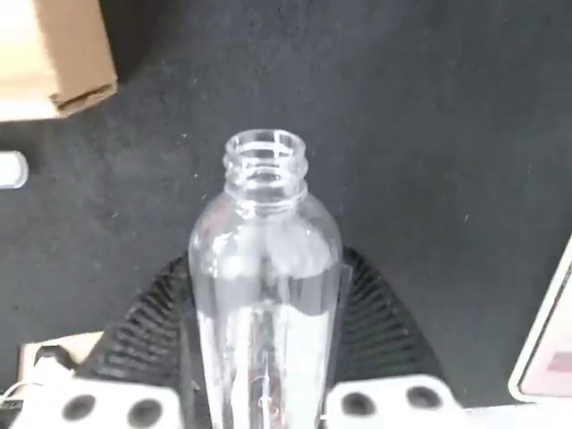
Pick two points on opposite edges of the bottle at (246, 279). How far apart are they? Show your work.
Real size ≈ 4.0 cm
Edge pixels: (192, 279), (339, 279)
Apparent size = 339 - 192 = 147 px
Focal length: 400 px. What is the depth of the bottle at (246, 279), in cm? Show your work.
Distance from the camera = focal length × real size / apparent size = 400 × 4.0 / 147 = 10.9 cm
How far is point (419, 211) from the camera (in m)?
0.20
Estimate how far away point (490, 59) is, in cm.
17.1
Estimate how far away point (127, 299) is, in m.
0.24
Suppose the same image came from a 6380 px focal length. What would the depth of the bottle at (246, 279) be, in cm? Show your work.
Distance from the camera = focal length × real size / apparent size = 6380 × 4.0 / 147 = 173.6 cm
